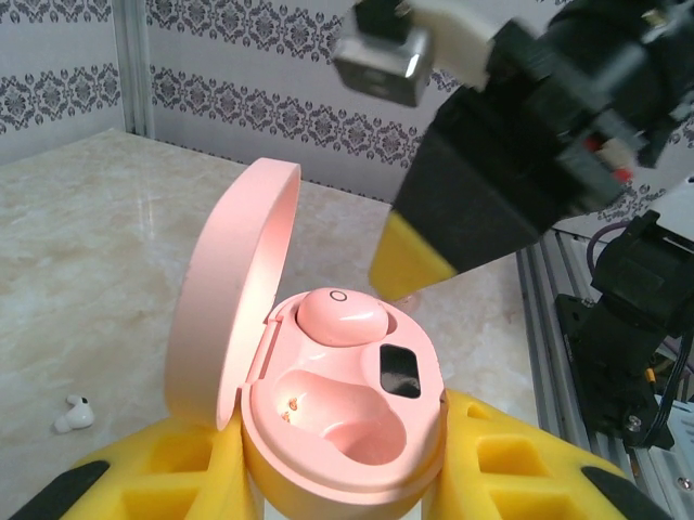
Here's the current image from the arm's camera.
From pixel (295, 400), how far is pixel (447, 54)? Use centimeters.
15.4
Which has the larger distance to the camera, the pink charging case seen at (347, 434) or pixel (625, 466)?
pixel (625, 466)
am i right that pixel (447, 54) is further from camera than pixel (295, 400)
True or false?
True
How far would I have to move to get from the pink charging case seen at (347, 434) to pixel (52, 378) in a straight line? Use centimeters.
32.0
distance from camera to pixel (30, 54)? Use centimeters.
58.6
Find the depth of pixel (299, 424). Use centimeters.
8.4
